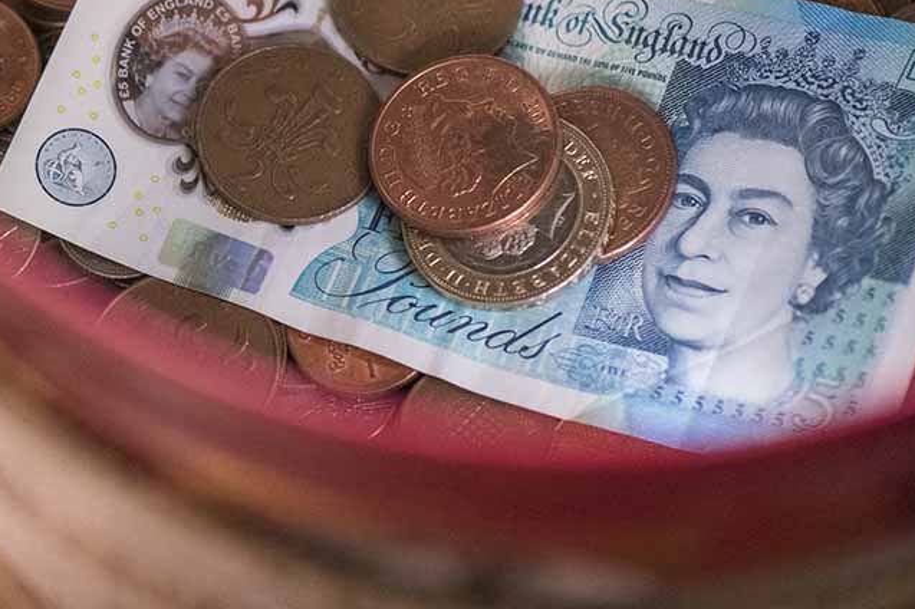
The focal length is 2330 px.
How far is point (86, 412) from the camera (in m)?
0.219
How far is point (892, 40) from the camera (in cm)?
32.7
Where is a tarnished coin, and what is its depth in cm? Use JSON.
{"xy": [530, 242], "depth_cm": 31.6}
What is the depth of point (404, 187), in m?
0.316
